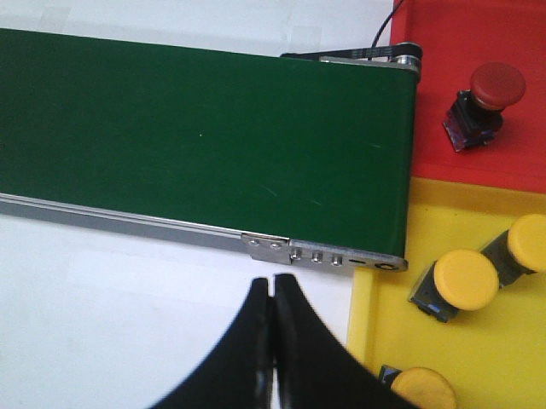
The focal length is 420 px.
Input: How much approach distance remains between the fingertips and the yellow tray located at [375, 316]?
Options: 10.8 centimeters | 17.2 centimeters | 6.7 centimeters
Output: 17.2 centimeters
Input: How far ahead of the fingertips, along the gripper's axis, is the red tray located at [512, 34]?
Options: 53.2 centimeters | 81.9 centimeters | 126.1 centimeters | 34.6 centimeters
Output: 34.6 centimeters
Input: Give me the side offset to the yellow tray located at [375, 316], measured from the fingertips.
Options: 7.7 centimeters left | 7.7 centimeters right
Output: 7.7 centimeters right
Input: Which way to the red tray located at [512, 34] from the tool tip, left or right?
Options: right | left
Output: right
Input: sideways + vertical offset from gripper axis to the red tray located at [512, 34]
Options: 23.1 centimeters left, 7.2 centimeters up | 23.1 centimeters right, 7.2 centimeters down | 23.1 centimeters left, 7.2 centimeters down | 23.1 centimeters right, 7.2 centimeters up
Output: 23.1 centimeters right, 7.2 centimeters up
